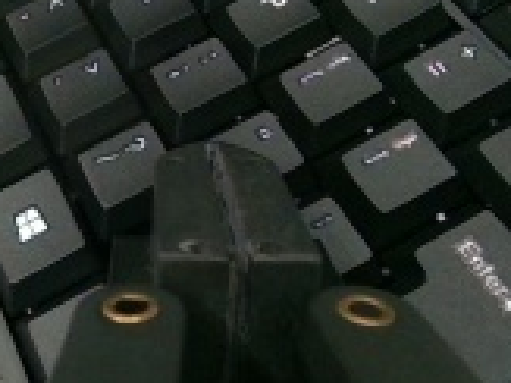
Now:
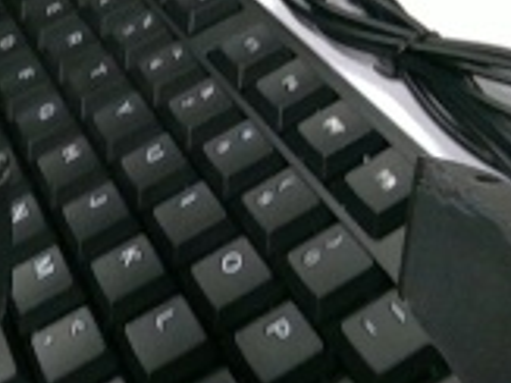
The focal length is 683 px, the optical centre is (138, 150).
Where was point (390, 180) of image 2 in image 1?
out of view
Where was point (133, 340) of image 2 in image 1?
[117, 14]
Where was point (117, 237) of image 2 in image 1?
out of view
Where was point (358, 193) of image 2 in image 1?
out of view
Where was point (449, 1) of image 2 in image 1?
out of view
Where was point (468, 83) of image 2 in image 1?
out of view
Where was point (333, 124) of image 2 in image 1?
out of view
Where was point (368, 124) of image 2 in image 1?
out of view
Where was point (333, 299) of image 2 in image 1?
out of view
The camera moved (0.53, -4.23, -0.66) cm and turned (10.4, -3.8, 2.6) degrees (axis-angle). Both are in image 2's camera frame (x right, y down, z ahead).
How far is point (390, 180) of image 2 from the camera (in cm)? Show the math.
Match in image 1: out of view, so can't triangulate
Estimated depth ≈ 15.1 cm
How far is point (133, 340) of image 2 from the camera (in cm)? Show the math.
Match in image 1: (117, 14)
Lens distortion: small
With the camera's turn undone = (117, 14) rotated by (-10.4, 3.8, -2.6) degrees = (159, 140)
Disparity in y = 140 - 340 = -200 px
Pixels from centre = 140 - 150 = -10 px
Depth = (focal length × move down - pixels from centre × move ahead) / disparity = (683 × (-4.23) - (-10) × (-0.66)) / (-200) = (-2889.09 - 6.6) / (-200) = -2895.69 / (-200) = 14.5 cm
